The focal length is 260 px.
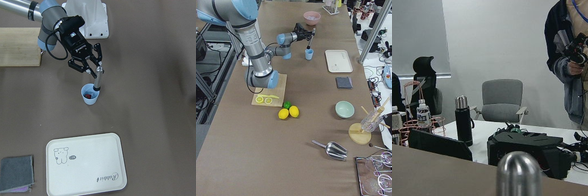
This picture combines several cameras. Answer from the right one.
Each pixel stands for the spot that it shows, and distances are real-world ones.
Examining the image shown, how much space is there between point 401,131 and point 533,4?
1.911 metres

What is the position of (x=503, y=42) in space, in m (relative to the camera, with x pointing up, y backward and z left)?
(0.609, -2.854, -0.149)

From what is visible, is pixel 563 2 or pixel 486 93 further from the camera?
pixel 486 93

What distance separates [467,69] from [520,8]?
3.179 feet

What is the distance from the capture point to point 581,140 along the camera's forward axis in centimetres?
100.3

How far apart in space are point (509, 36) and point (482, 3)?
1.651 feet

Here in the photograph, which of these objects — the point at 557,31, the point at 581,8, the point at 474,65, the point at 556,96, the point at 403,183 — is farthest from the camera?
the point at 474,65

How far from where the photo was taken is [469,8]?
9.893 ft

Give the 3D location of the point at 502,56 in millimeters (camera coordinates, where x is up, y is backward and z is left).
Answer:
(460, -2901, -132)

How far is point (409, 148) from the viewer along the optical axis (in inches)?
40.45

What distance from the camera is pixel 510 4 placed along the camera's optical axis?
272.5 cm

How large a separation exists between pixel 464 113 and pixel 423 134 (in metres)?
0.243

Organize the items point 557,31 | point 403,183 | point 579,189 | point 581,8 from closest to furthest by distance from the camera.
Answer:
point 579,189, point 403,183, point 581,8, point 557,31

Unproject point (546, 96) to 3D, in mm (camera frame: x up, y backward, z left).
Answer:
(18, -2704, -587)

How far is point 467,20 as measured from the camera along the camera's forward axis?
10.047 feet

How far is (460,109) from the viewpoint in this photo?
4.054 feet

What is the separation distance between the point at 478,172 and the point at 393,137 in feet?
1.832

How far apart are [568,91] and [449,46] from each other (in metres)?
2.045

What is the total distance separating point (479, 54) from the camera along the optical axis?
3063 mm

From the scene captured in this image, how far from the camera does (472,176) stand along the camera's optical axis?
2.448ft

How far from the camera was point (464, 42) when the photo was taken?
314.6 centimetres

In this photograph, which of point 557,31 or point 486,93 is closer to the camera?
point 557,31

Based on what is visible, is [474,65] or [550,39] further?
[474,65]
